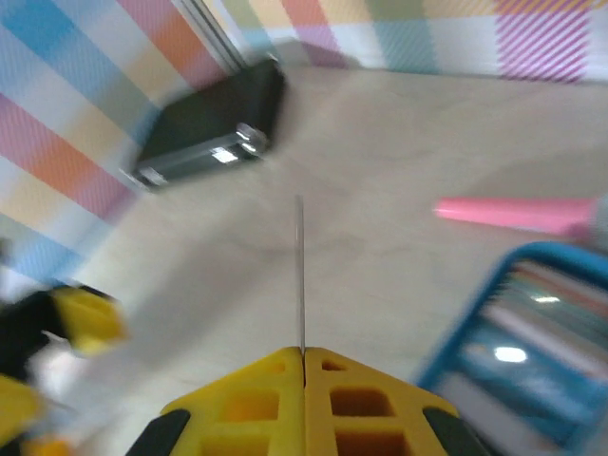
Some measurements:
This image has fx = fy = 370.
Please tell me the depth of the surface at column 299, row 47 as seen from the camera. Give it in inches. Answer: 27.1 in
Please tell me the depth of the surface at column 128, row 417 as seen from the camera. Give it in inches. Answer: 18.0 in
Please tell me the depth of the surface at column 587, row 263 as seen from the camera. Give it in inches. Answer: 10.7 in
